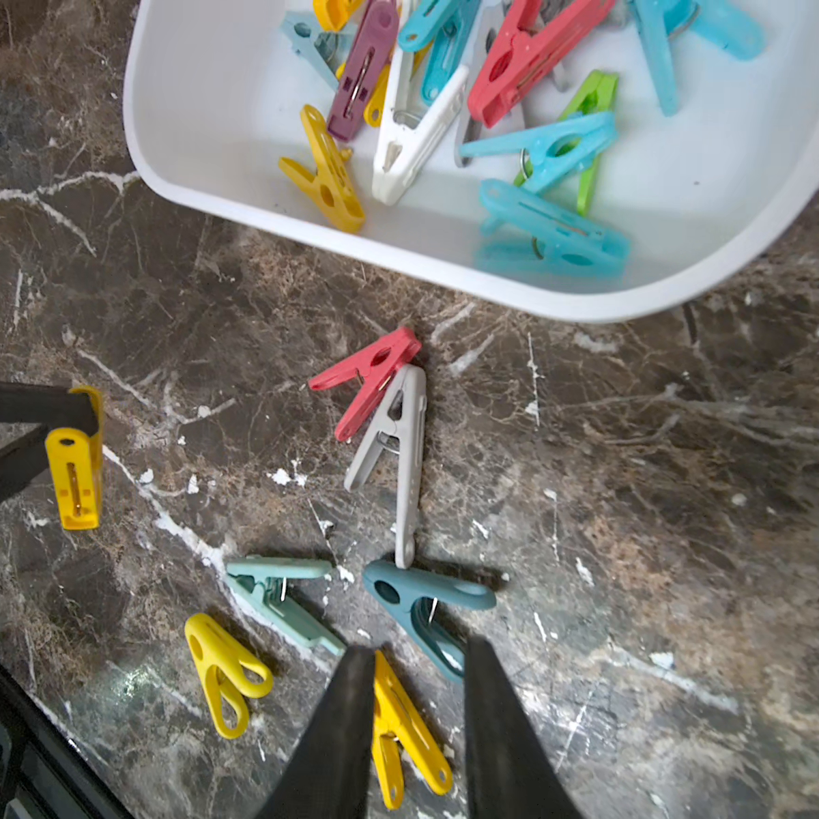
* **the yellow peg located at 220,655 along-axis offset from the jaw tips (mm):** 89
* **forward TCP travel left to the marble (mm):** 63
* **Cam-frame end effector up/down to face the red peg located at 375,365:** up
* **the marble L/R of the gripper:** right
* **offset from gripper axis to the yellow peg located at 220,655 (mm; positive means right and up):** (-98, -116)
